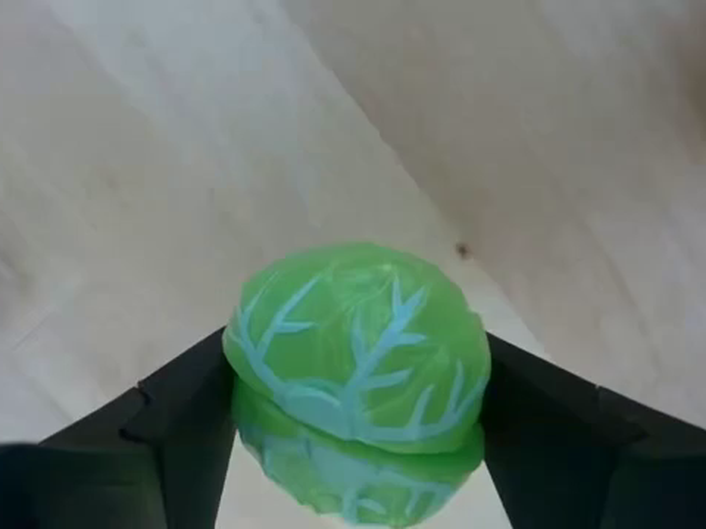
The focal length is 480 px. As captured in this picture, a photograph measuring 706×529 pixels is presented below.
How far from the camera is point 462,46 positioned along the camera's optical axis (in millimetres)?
122

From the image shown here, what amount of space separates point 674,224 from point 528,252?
37 millimetres

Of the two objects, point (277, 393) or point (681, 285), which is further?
point (681, 285)

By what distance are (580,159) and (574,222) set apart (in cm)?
1.7

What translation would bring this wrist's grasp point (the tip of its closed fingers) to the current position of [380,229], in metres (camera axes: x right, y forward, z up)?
(0.007, 0.026, 0.030)

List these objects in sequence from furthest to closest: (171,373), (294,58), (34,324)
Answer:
(34,324), (294,58), (171,373)

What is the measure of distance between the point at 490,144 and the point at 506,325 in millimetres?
52

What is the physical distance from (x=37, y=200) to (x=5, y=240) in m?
0.02

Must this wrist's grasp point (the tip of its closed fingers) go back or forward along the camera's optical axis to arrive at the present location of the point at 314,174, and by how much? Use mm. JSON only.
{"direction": "forward", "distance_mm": 22}

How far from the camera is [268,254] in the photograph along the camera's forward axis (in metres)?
0.14

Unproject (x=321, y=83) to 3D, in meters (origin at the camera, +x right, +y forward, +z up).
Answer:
(-0.009, 0.125, 0.048)

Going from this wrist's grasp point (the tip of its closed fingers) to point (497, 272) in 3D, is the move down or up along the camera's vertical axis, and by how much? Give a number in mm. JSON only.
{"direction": "up", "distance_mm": 18}

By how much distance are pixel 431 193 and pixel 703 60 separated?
2.74 inches

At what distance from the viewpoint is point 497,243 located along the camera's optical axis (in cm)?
13.5

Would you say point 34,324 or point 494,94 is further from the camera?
point 34,324

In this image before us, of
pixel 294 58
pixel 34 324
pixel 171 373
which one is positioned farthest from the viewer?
pixel 34 324

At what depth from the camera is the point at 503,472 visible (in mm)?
88

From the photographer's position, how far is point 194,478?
0.07 meters

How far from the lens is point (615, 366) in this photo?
14.4 centimetres

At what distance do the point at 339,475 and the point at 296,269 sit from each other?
0.04 meters

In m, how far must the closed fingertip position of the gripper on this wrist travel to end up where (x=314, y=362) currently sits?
0.03

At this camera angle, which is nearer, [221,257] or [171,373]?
[171,373]

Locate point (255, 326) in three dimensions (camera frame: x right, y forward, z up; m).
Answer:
(-0.017, 0.083, -0.011)

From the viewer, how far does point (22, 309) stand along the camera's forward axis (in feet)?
0.49

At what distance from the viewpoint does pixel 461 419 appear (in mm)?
83

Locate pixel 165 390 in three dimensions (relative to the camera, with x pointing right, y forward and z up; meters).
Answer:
(-0.029, 0.071, -0.020)

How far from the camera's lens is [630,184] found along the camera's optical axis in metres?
0.13
